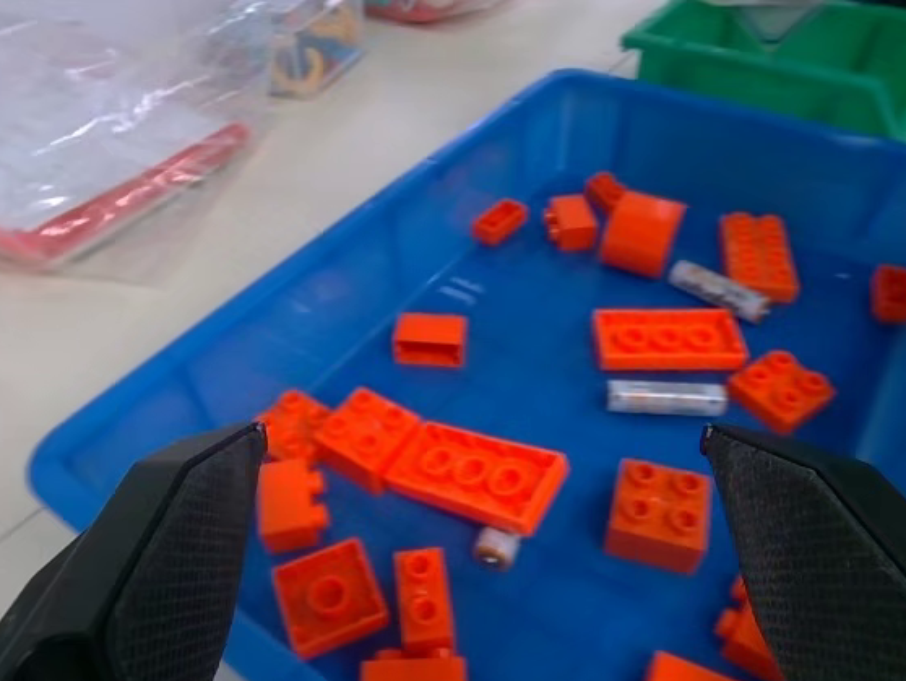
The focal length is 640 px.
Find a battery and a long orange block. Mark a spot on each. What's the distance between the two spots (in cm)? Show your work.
Battery: at (689, 277), depth ≈ 29.9 cm
Long orange block: at (500, 483), depth ≈ 21.5 cm
Gap in the image plane ≈ 13.0 cm
Depth gap = 29.9 - 21.5 = 8.4 cm
Distance = √(gap in the image plane² + depth gap²) = √(13.0² + 8.4²) = 15.5 cm
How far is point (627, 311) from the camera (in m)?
0.28
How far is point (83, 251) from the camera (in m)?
0.34
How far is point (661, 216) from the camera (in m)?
0.30
